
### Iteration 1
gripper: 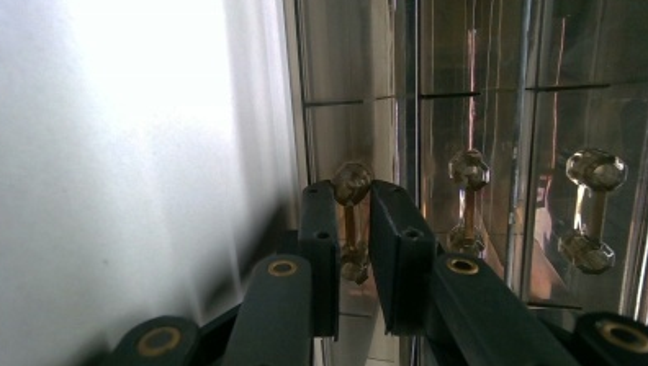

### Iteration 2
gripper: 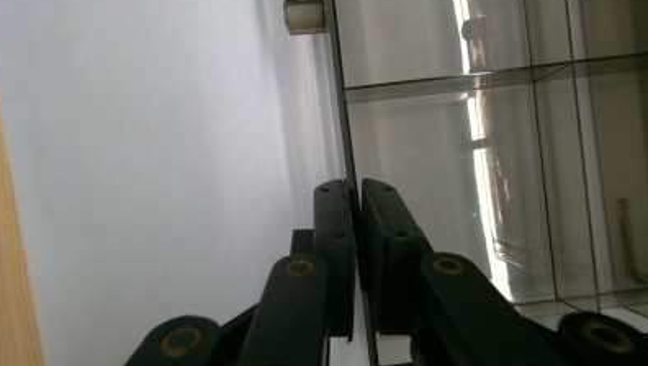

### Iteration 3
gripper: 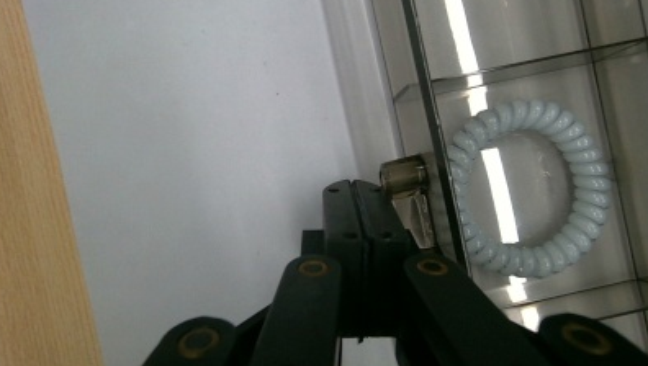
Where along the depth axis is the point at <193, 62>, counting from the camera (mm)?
107 millimeters or so.
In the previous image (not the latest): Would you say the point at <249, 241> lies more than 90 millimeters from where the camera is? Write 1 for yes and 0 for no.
1
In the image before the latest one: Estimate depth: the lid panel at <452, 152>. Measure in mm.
I'd say 125 millimeters.
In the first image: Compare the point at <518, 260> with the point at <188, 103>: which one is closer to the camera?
the point at <188, 103>
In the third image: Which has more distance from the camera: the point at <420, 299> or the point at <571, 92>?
The point at <571, 92> is deeper.
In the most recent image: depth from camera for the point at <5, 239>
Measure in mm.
Somewhere near 122 millimeters.
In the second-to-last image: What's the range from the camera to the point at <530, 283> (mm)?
121 millimeters.
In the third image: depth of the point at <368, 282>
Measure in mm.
Roughly 73 millimeters from the viewpoint.
